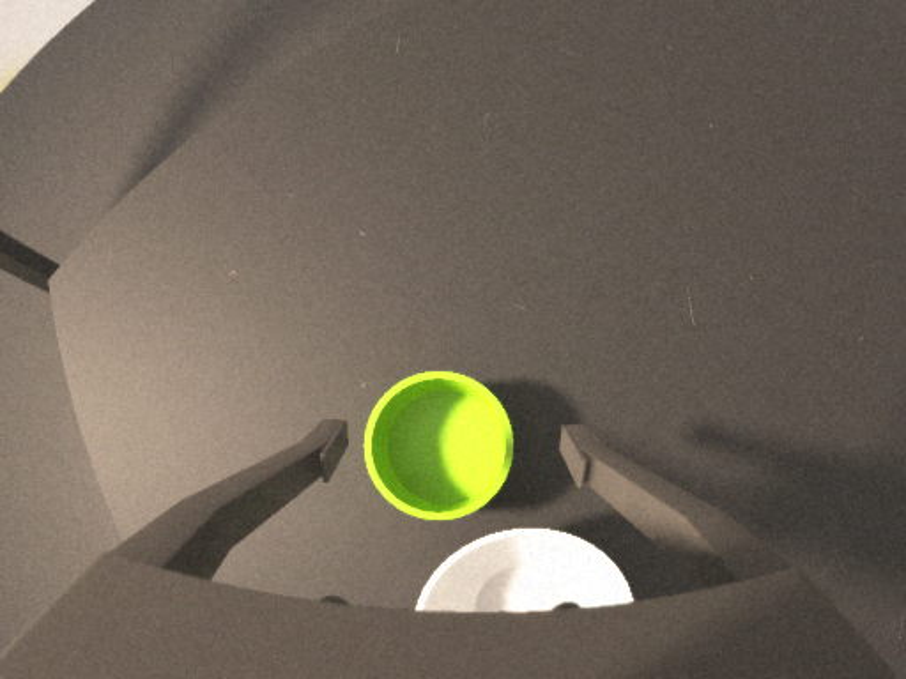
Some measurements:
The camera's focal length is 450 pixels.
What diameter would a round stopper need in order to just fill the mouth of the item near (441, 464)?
5.9 cm
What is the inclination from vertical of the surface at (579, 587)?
43°
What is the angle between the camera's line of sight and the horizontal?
73°
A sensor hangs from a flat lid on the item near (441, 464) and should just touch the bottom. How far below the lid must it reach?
2.6 cm
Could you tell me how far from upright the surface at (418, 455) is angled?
90°
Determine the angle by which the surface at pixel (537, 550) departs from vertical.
39°
